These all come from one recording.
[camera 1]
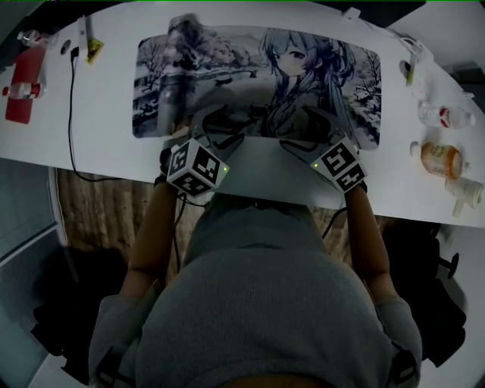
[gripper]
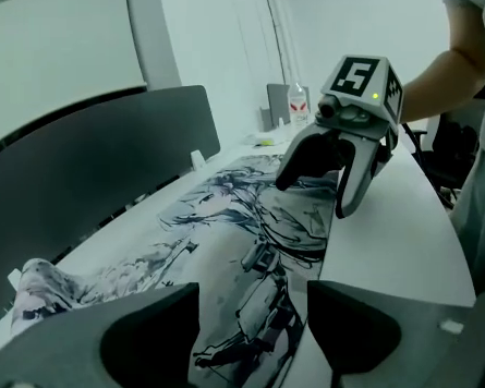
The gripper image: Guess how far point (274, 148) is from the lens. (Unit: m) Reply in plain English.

Point (274, 148) lies at roughly 0.52 m from the camera.

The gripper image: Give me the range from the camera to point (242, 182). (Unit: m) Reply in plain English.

Relative to the camera, point (242, 182) sits at a depth of 0.34 m.

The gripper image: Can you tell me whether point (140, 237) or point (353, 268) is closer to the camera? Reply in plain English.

In the depth comparison of point (140, 237) and point (353, 268), the closer one is point (353, 268).

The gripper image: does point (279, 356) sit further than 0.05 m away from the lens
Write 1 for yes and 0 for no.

1

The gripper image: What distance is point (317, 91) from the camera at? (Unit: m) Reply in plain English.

Judging by eye, point (317, 91) is 1.28 m from the camera.

